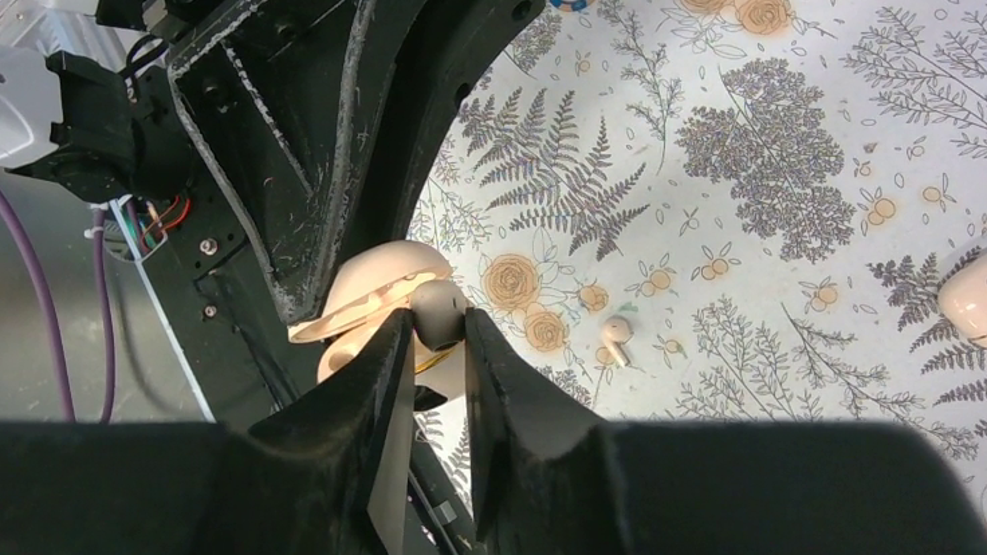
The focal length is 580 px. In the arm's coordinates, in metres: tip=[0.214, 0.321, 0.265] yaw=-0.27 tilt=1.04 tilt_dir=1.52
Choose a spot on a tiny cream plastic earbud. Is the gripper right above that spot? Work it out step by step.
Tiny cream plastic earbud: at (616, 327)
Spot straight below the gripper: (439, 319)
Error right in the picture ≈ 0.028 m
Error up in the picture ≈ -0.006 m
Picture right, in the arm's axes = (cos(yaw), sin(yaw)) = (cos(-0.27), sin(-0.27)) = (0.964, -0.267)
Picture up, in the arm's axes = (-sin(yaw), cos(yaw)) = (0.267, 0.964)
Move = error right * picture right + error up * picture up = 0.028 * (0.964, -0.267) + (-0.006) * (0.267, 0.964) = (0.025, -0.013) m
New position = tip + move = (0.214, 0.321) + (0.025, -0.013) = (0.239, 0.308) m
Distance to move = sqrt(0.025^2 + (-0.013)^2) = 0.028 m
Lined up (within 0.02 m)? 0.028 >= 0.02, so no
